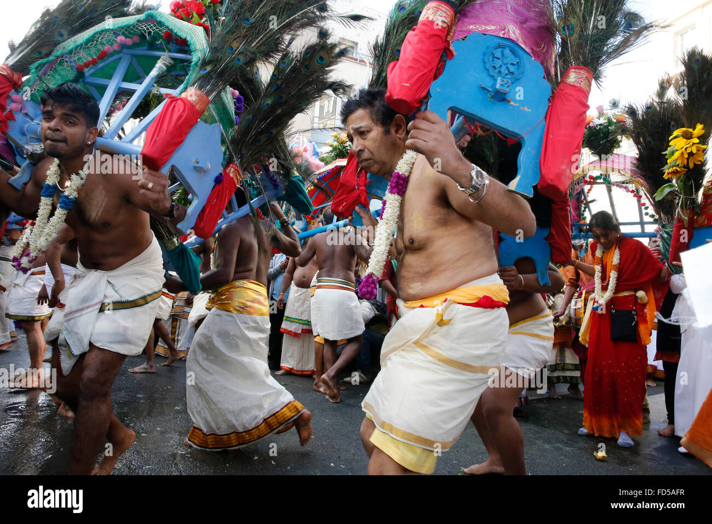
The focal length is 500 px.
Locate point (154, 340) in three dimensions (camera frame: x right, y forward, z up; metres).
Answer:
(-3.21, 7.98, -1.25)

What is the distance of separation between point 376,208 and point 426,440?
1.35 metres

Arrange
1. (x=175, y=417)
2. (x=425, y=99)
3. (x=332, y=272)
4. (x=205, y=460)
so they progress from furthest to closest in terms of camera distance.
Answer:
(x=332, y=272) → (x=175, y=417) → (x=205, y=460) → (x=425, y=99)

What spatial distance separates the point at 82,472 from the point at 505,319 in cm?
215

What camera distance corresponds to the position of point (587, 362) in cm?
477

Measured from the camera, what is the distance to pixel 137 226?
2.90 m

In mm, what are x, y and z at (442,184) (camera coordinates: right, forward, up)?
(353, 2035, 315)

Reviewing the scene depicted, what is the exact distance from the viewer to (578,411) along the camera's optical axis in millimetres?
5664

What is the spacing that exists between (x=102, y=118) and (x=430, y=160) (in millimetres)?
2424

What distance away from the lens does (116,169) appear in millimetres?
2797

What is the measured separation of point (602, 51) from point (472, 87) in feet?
2.57

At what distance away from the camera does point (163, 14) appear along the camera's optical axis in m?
3.22

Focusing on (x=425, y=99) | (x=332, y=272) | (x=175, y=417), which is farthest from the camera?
(x=332, y=272)

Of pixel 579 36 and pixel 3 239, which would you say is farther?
pixel 3 239

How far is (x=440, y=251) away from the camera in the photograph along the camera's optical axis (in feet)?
6.77

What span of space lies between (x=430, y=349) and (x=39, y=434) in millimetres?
3045

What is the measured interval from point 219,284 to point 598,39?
276cm

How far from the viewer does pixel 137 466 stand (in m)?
3.01

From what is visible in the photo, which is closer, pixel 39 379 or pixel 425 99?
pixel 425 99

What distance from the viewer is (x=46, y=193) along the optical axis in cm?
290

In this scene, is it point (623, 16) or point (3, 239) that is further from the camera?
point (3, 239)

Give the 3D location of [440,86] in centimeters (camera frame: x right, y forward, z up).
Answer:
(37, 220, 77)
